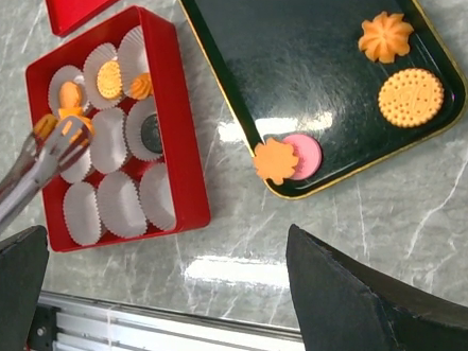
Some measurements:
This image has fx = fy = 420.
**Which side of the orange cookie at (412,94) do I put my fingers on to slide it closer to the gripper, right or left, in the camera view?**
right

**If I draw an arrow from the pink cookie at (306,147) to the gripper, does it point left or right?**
left

